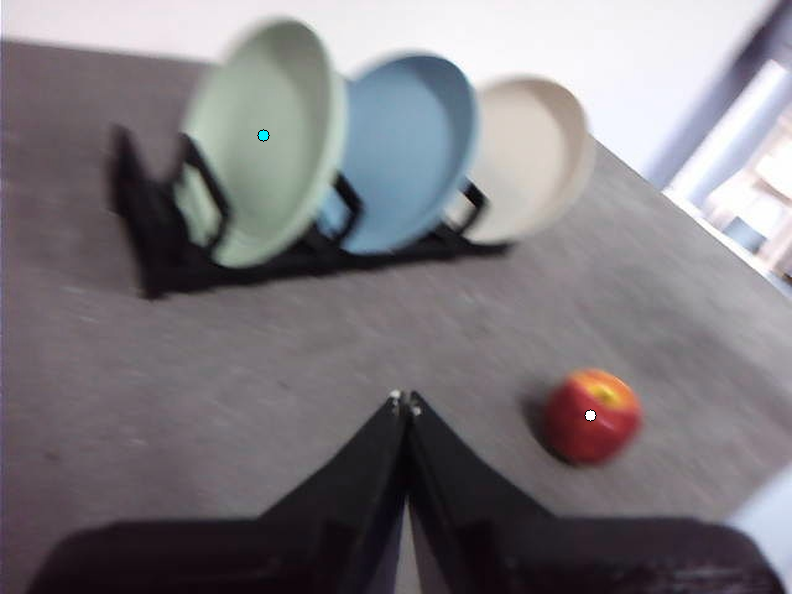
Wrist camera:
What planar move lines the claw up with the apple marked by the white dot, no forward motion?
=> It needs 0.138 metres right and 0.156 metres down.
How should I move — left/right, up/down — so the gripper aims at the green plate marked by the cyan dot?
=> Approximately 0.119 metres left and 0.034 metres up.
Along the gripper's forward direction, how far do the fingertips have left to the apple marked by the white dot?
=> 0.246 metres more.
